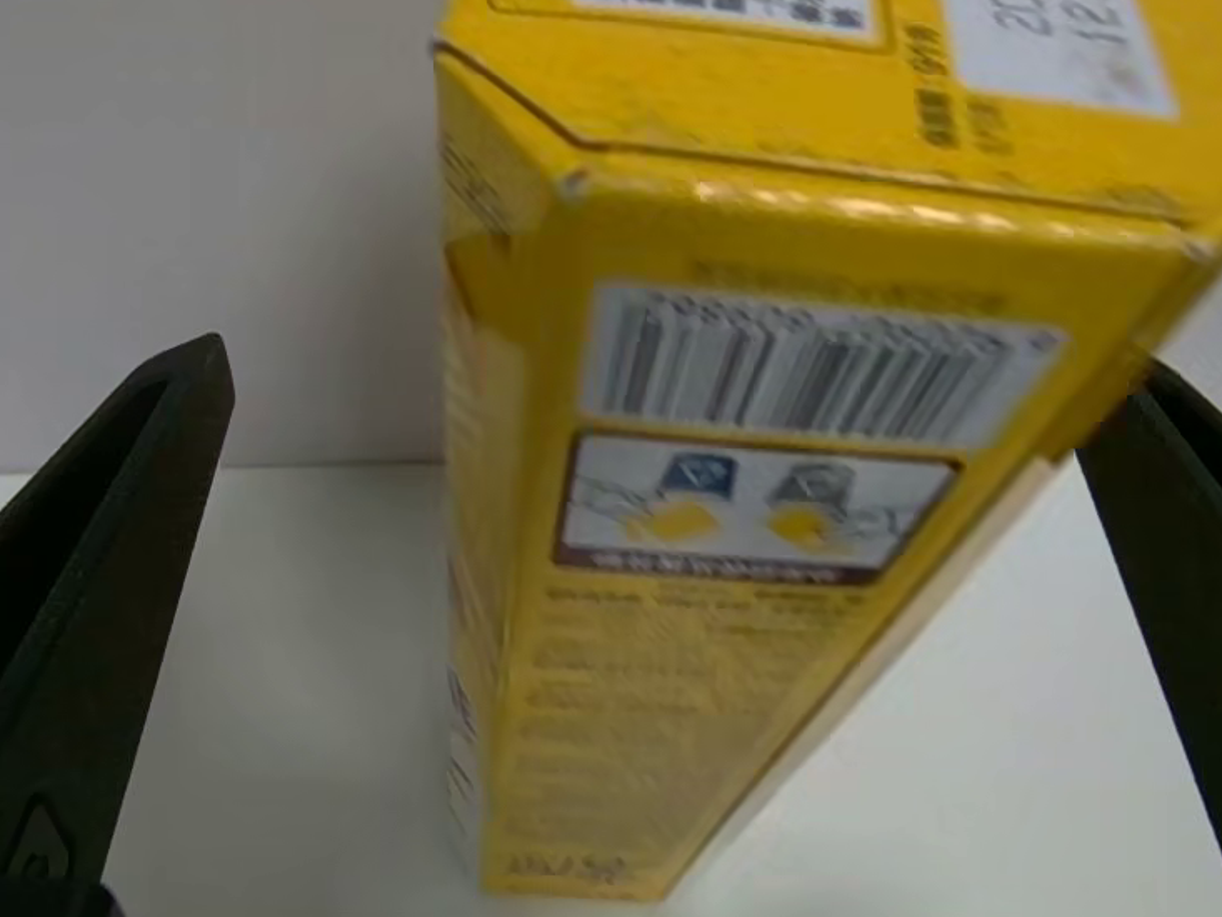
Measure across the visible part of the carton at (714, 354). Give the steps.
Actual size ≈ 5.4 cm
Endpoints: (444, 354), (1152, 354)
Apparent size = 1152 − 444 = 708 px
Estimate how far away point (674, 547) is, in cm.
9.9
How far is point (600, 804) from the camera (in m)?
0.170
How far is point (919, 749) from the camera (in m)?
0.269
